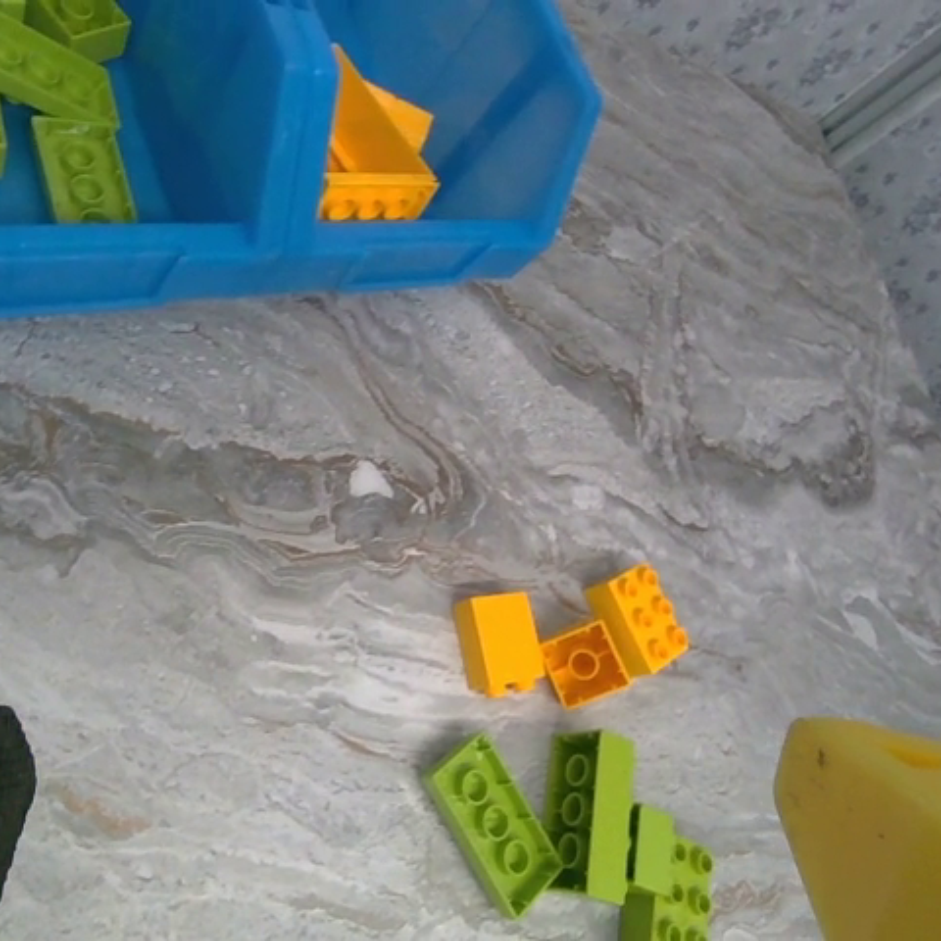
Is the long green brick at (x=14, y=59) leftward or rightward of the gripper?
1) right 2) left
2
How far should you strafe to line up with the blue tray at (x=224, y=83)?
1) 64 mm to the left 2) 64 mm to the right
1
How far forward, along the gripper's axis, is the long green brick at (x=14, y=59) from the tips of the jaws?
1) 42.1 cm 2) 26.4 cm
2
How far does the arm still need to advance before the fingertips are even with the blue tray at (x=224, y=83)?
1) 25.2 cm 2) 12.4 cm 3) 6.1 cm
1
